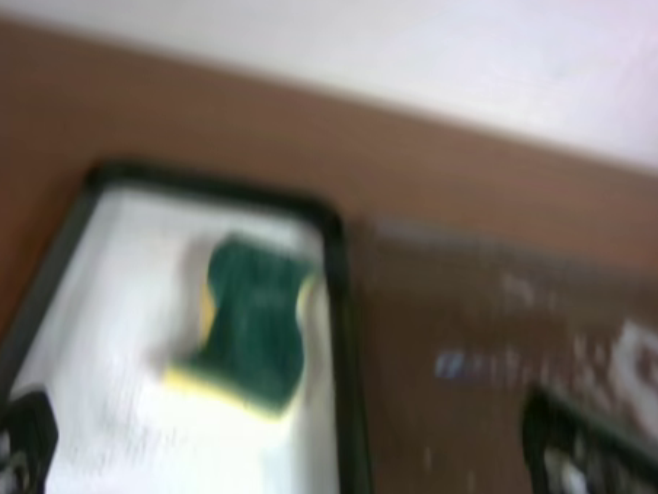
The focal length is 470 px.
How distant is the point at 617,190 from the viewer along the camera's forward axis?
670 mm

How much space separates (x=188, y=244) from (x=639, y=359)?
38.7 cm

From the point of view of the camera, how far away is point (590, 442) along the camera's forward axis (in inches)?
3.05

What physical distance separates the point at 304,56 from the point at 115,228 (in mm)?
371

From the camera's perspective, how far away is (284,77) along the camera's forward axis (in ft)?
1.987

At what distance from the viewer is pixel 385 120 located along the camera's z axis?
606 mm

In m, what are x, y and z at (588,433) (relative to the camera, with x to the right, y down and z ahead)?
(0.041, 0.029, 0.078)

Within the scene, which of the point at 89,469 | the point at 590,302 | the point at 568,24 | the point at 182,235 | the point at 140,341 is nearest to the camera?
the point at 89,469

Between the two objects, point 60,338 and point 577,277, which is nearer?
point 60,338

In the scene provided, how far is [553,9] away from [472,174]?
0.220 m

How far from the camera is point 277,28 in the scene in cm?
56.6

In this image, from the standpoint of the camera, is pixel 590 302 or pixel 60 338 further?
pixel 590 302

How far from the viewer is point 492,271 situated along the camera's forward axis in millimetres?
444

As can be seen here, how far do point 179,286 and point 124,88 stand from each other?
0.278 meters

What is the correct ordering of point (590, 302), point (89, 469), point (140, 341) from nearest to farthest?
point (89, 469) < point (140, 341) < point (590, 302)

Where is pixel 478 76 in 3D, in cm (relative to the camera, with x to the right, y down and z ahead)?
(19.4, -22.3, 63.3)

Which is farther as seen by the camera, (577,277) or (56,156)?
(577,277)

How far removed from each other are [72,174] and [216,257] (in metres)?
0.160

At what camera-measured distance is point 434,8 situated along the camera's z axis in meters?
0.567

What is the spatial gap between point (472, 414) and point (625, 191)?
0.500 meters

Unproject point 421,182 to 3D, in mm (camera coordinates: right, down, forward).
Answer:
(99, -70, 524)

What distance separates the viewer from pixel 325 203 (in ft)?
1.258

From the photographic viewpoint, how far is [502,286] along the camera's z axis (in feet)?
1.426
